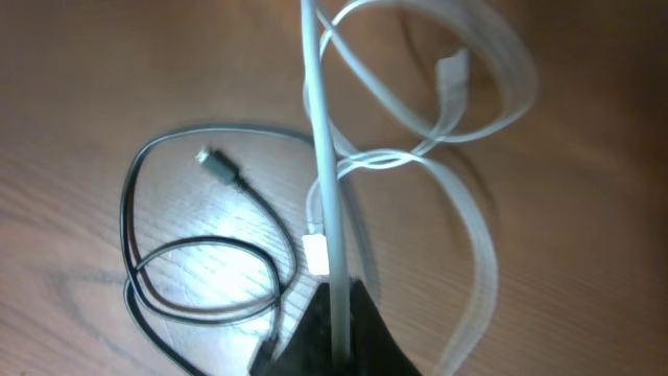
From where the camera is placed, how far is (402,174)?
0.702 ft

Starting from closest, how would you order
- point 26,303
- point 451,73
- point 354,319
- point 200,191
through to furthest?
point 354,319 < point 451,73 < point 200,191 < point 26,303

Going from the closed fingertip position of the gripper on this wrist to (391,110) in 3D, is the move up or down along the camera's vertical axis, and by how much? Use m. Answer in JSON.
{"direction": "up", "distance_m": 0.081}

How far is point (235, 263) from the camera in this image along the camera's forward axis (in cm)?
23.1

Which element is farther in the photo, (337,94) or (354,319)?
(337,94)

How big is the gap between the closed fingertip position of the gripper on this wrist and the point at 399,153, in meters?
0.136

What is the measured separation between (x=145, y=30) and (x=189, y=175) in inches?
3.66

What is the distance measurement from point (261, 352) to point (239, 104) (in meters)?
0.173

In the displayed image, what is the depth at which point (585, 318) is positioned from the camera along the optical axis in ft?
0.732

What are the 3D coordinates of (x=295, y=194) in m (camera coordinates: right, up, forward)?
(-0.023, -0.005, 0.220)

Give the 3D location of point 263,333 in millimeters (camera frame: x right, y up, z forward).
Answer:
(-48, -104, 239)

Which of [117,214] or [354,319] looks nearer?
[354,319]

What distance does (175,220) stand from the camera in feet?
0.748

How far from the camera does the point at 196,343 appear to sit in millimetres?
243

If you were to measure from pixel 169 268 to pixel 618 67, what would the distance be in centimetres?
31.0

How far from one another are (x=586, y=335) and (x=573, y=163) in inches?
4.65

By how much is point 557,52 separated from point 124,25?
0.262 m

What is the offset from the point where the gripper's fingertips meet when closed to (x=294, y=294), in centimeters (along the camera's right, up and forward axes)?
(-2.5, -3.9, 13.7)

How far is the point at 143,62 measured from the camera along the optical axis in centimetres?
21.1

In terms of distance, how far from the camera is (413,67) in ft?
0.664

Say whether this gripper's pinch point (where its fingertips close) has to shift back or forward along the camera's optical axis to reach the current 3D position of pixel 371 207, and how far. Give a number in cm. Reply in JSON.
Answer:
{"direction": "forward", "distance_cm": 12.4}

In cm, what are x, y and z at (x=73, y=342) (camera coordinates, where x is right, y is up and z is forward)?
(-19.1, -11.6, 24.9)

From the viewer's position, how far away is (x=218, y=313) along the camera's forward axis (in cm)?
23.8

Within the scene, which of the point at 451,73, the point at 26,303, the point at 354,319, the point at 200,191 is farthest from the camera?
the point at 26,303

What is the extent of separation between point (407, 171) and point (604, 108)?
0.400ft

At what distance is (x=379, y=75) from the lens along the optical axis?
0.671ft
